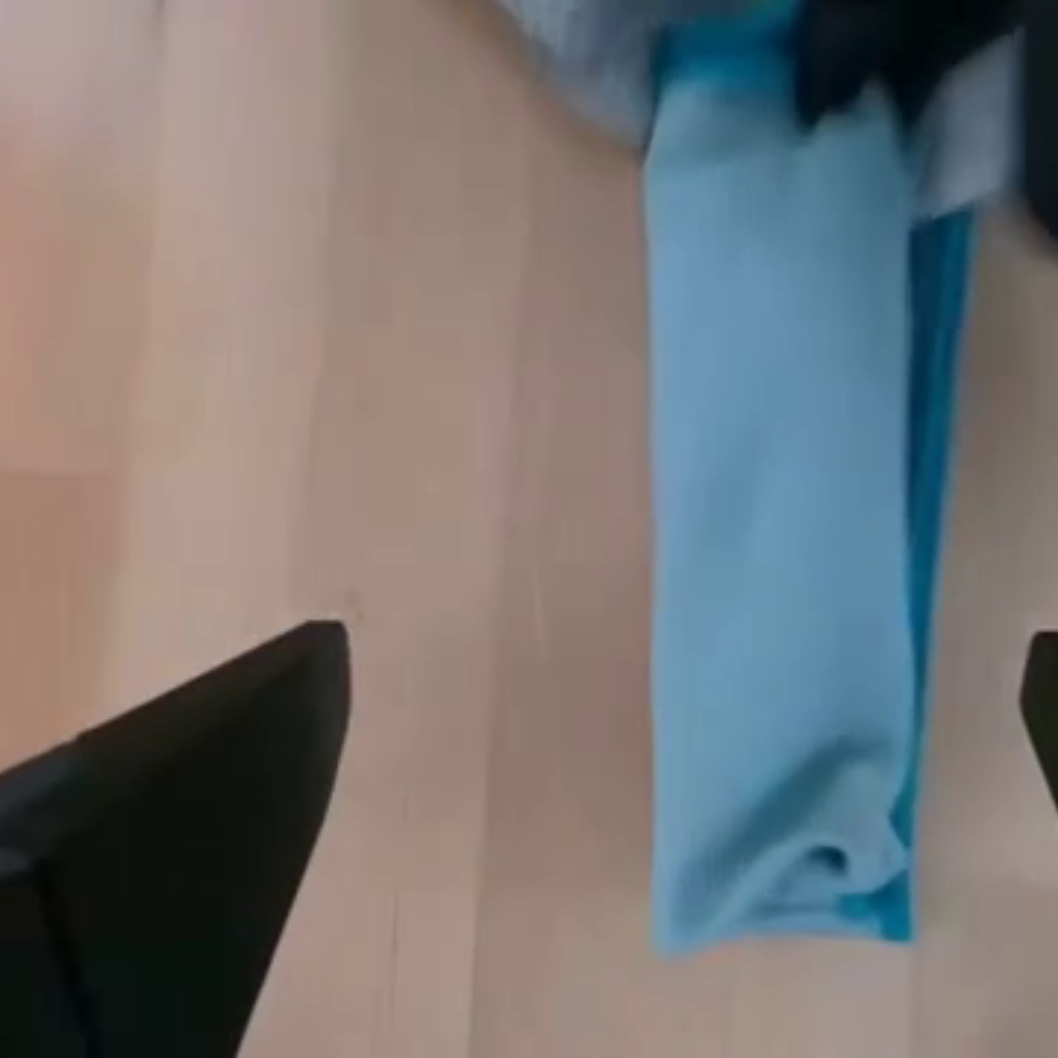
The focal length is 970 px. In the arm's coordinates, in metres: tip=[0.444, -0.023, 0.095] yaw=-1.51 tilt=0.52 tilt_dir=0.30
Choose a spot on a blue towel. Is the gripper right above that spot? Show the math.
Blue towel: pixel (800, 383)
Going straight down, the gripper lands at: (721, 684)
Error right in the image ≈ 0.017 m
Error up in the image ≈ 0.060 m
Image right, in the arm's axes = (cos(yaw), sin(yaw)) = (cos(-1.51), sin(-1.51)) = (0.061, -0.998)
Image up, in the arm's axes = (-sin(yaw), cos(yaw)) = (0.998, 0.061)
Move = error right × image right + error up × image up = 0.017 × (0.061, -0.998) + 0.060 × (0.998, 0.061) = (0.061, -0.013) m
Goal = tip + move = (0.444, -0.023) + (0.061, -0.013) = (0.505, -0.036) m
Distance to move = √(0.061² + (-0.013)²) = 0.062 m
Lined up (within 0.02 m)? 0.062 ≥ 0.02, so no
